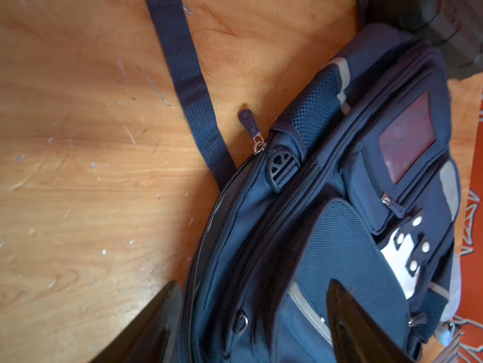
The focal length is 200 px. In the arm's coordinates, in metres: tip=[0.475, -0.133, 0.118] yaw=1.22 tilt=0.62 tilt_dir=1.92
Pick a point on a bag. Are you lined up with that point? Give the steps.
Bag: at (349, 187)
Spot straight below the gripper: (202, 236)
Gap right in the picture ≈ 0.140 m
Gap up in the picture ≈ 0.030 m
Picture right, in the arm's axes = (cos(yaw), sin(yaw)) = (cos(1.22), sin(1.22)) = (0.344, 0.939)
Picture up, in the arm's axes = (-sin(yaw), cos(yaw)) = (-0.939, 0.344)
Move = gap right × picture right + gap up × picture up = 0.140 × (0.344, 0.939) + 0.030 × (-0.939, 0.344) = (0.020, 0.142) m
Target = tip + move = (0.475, -0.133) + (0.020, 0.142) = (0.495, 0.009) m
Length of the move = √(0.020² + 0.142²) = 0.143 m
Lined up (within 0.02 m)? 0.143 ≥ 0.02, so no
